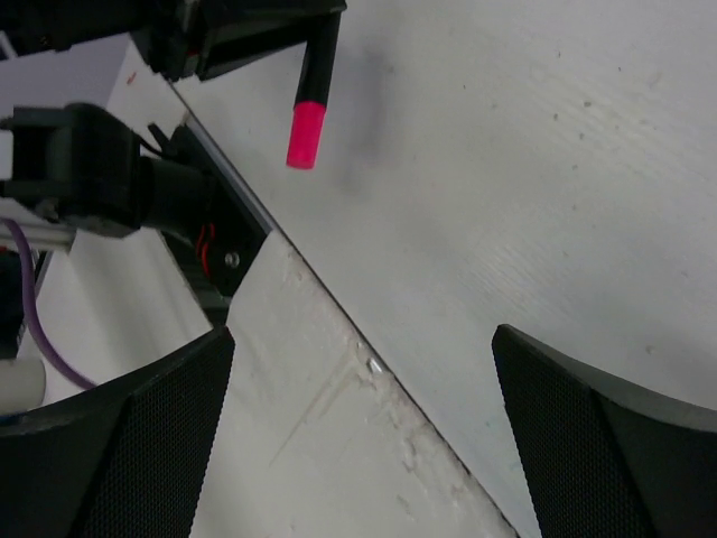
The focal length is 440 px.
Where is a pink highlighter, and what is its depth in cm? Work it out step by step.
Pixel: (310, 107)
Endpoints: (298, 88), (329, 93)
Size in the image = sqrt((329 - 298)**2 + (93 - 88)**2) = 31 px
Physical size ~ 1.7 cm
Distance from the camera = focal length * physical size / size in the image = 440 * 1.7 / 31 = 24.1 cm
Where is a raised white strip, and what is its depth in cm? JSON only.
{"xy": [337, 450], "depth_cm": 29.8}
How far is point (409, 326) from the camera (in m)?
0.28
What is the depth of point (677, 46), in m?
0.20
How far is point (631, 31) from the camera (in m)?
0.21
